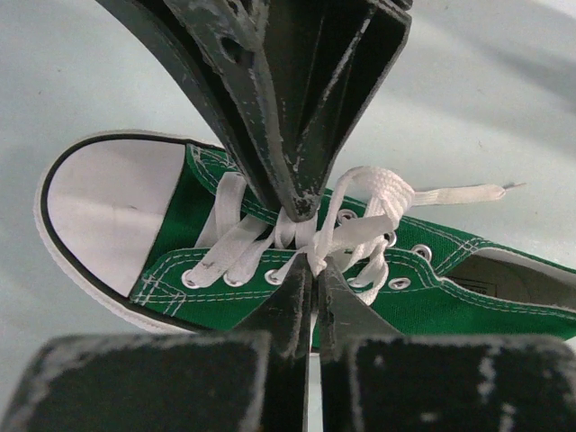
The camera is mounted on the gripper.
How much further away from here is the point at (0, 304) than the point at (260, 195)?
3.7 cm
Tell me how far into the scene the point at (517, 69) sits, measured from the camera.
28.3 cm
Next, the distance between the point at (260, 195) and the point at (517, 69).
25.3 cm
please estimate depth for the point at (103, 156)
17.1 cm
The point at (49, 272) is how far from the camera?
19.4 cm
i need the depth for the point at (152, 263)
16.4 cm
